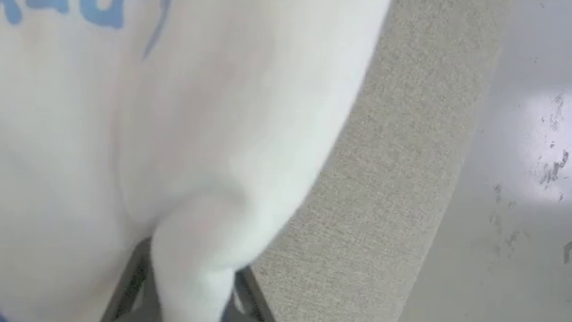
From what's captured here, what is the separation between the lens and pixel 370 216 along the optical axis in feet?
0.839

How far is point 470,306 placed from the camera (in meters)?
1.016

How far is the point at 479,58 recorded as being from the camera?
29.9 centimetres

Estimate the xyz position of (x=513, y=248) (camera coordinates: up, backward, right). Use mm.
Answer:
(-185, -1077, 460)

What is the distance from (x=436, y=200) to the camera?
0.289 meters

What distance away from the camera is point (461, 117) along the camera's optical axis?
293 mm

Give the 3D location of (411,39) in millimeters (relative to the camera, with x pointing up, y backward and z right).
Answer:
(60, -261, 61)

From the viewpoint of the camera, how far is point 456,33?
284 mm

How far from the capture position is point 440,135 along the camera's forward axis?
28.4cm

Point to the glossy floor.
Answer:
(555, 154)

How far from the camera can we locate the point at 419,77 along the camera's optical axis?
267mm
